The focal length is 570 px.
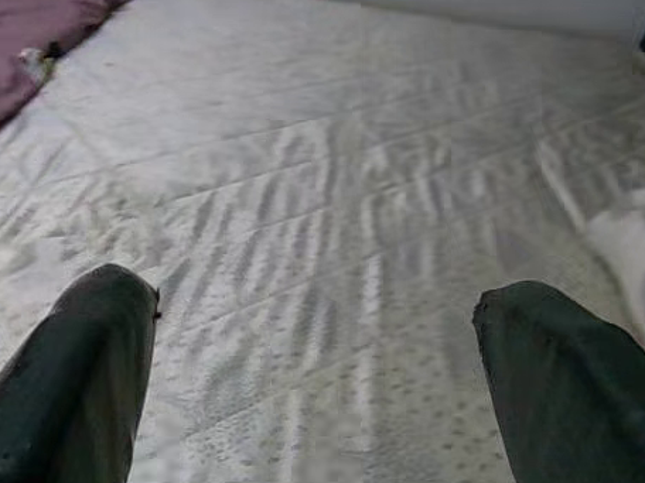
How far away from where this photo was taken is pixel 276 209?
71.1 centimetres

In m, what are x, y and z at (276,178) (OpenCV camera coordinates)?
(-0.062, -0.082, 0.762)

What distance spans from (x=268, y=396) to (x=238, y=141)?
1.397 ft

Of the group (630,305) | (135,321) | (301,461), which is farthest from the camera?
(630,305)

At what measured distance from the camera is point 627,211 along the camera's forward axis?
0.691m

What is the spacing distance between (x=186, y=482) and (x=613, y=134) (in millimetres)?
891

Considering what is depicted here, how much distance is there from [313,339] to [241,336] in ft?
0.229

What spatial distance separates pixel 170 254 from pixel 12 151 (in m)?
0.284

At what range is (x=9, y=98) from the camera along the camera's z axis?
79.1cm

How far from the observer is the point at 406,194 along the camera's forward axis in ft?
2.561

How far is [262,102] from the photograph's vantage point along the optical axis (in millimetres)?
918

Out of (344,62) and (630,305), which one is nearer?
(630,305)

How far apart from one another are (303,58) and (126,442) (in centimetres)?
104.5

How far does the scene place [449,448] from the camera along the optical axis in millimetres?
490

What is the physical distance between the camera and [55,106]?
0.817m

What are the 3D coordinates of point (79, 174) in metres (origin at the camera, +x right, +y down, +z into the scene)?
(-0.303, -0.084, 0.704)

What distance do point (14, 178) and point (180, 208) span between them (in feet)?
0.676

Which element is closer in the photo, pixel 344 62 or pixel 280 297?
pixel 280 297

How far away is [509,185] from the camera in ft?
2.754

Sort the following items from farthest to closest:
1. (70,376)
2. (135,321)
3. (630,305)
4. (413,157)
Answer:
(413,157) > (630,305) > (135,321) > (70,376)

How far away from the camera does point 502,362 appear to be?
97mm

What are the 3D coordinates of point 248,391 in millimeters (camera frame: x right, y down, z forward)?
(-65, 132, 498)

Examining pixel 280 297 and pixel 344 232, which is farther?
pixel 344 232
